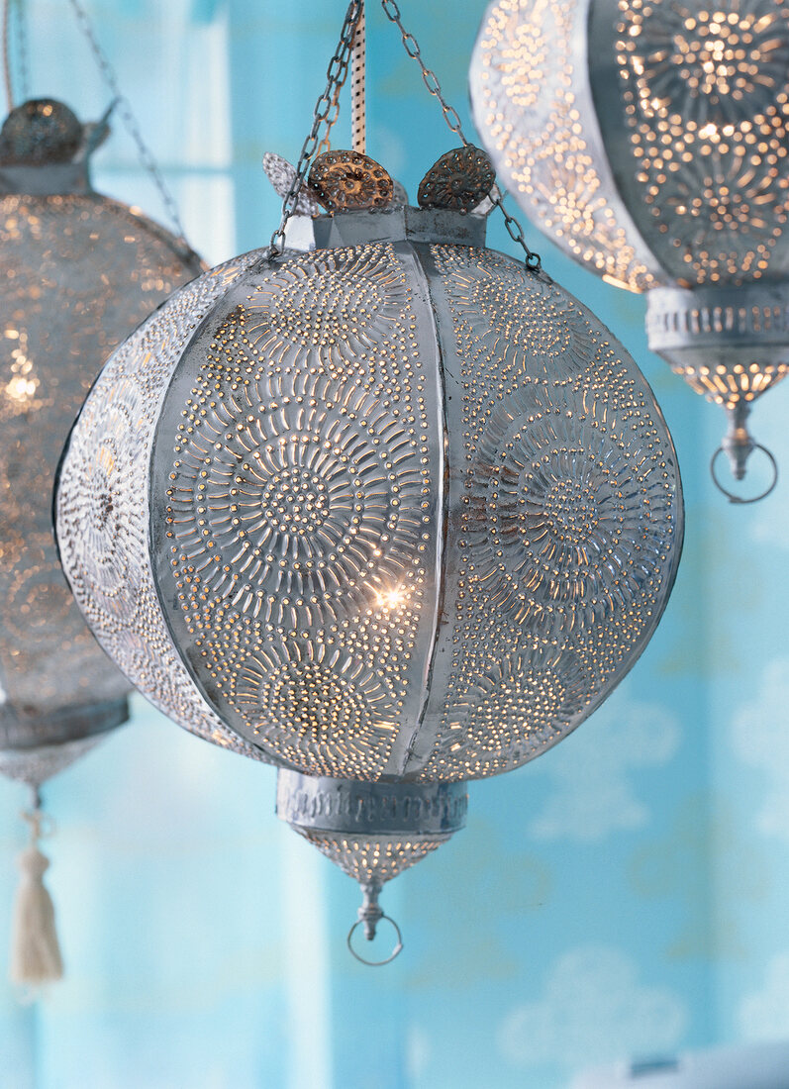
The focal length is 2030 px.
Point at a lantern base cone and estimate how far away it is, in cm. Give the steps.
Position in the image: (370, 829)
Edges: (276, 807), (444, 841)
Size in the image = √((444 - 276)² + (841 - 807)²) = 171 px
Actual size ≈ 8.1 cm
Depth = focal length × actual size / size in the image = 2030 × 8.1 / 171 = 96.2 cm
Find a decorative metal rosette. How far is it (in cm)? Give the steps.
Position in the image: (350, 182)
Edges: (309, 172), (393, 192)
Size in the image = √((393 - 309)² + (192 - 172)²) = 86 px
Actual size ≈ 4.0 cm
Depth = focal length × actual size / size in the image = 2030 × 4.0 / 86 = 94.4 cm
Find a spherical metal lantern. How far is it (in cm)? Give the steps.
Position in the image: (372, 521)
Edges: (318, 216), (427, 852)
Size in the image = √((427 - 318)² + (852 - 216)²) = 645 px
Actual size ≈ 28.3 cm
Depth = focal length × actual size / size in the image = 2030 × 28.3 / 645 = 89.1 cm
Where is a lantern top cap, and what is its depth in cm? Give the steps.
Position in the image: (397, 227)
Edges: (313, 227), (484, 227)
Size in the image = 484 - 313 = 171 px
Actual size ≈ 8.1 cm
Depth = focal length × actual size / size in the image = 2030 × 8.1 / 171 = 96.2 cm
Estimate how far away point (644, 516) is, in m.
0.91
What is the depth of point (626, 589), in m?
0.90
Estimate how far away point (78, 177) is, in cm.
120.3
